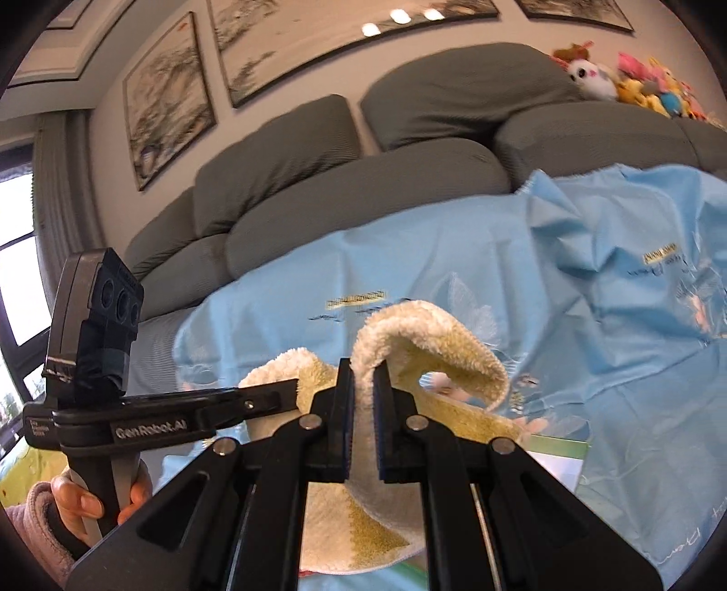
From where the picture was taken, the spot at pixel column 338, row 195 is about 0.566 m away.
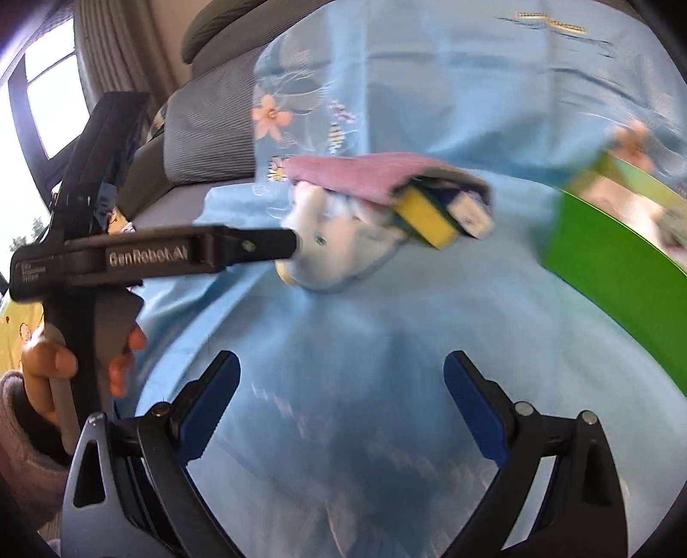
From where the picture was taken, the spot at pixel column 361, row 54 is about 0.282 m away.
